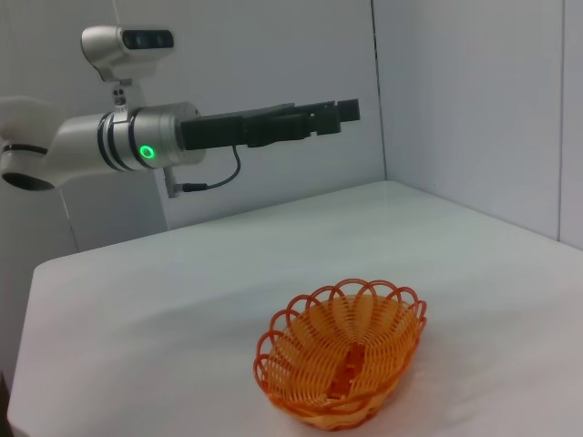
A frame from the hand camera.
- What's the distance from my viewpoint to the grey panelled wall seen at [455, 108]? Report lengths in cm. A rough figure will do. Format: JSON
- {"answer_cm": 77}
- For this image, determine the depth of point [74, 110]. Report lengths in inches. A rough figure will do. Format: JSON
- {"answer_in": 45}
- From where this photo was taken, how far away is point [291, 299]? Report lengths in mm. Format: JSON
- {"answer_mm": 599}
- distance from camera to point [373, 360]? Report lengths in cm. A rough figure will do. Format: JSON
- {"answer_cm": 46}
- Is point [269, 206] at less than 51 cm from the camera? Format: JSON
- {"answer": false}
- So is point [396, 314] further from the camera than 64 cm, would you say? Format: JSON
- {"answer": false}
